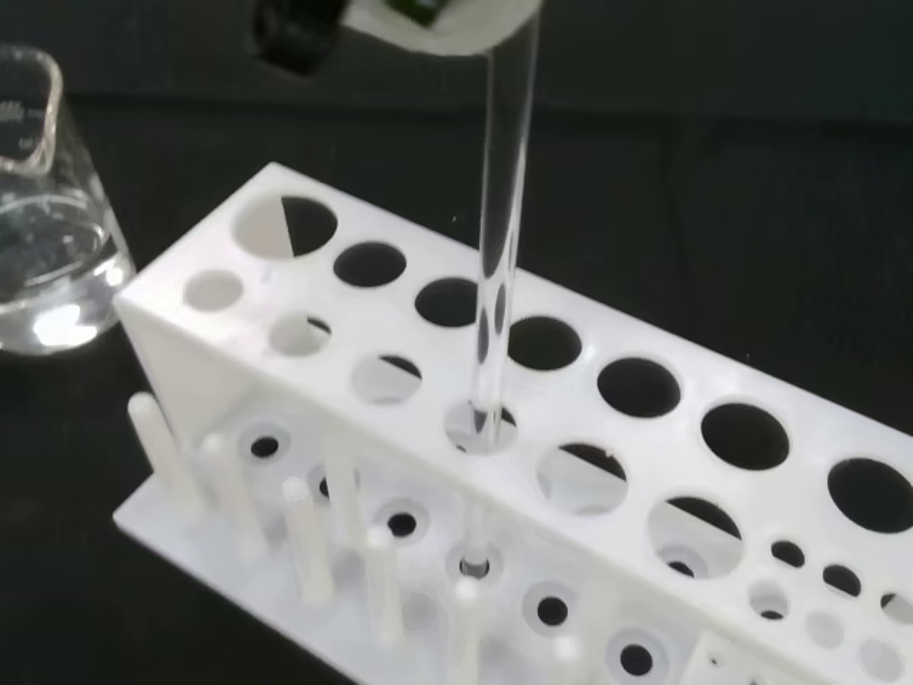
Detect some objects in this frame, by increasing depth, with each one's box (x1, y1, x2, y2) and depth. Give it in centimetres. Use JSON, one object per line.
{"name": "white plastic test tube rack", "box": [116, 166, 913, 685], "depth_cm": 20.4}
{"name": "clear glass beaker", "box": [0, 44, 134, 355], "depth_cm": 31.8}

